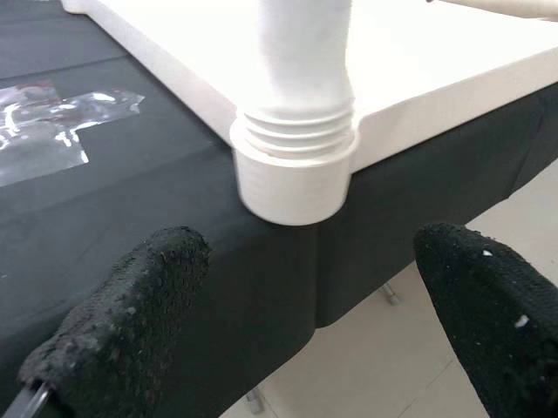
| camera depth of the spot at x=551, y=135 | 14 inches. |
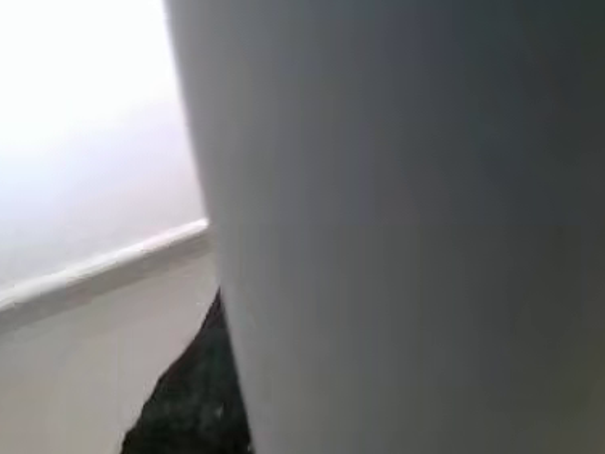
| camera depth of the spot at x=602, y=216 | 2 inches. |
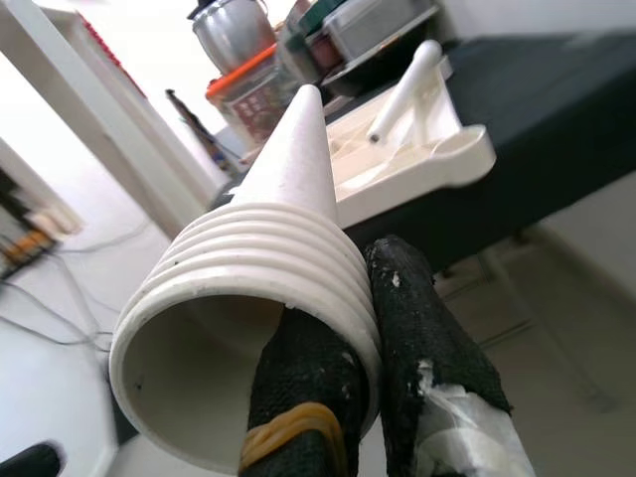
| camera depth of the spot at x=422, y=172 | 14 inches. |
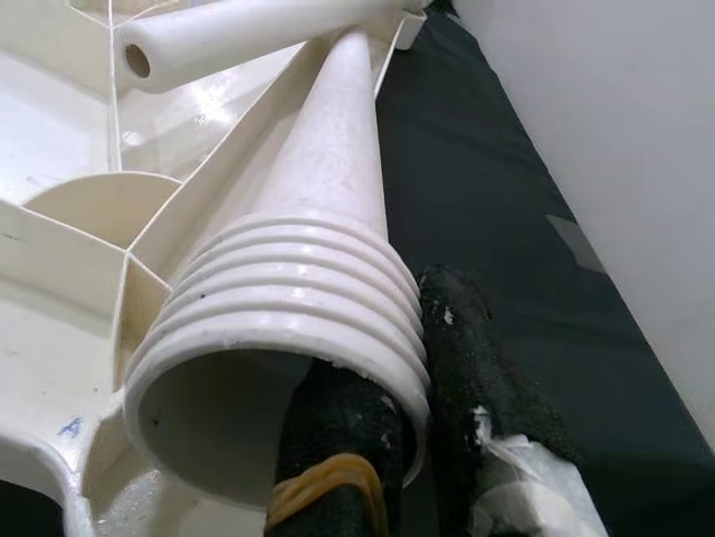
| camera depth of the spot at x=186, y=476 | 3 inches. |
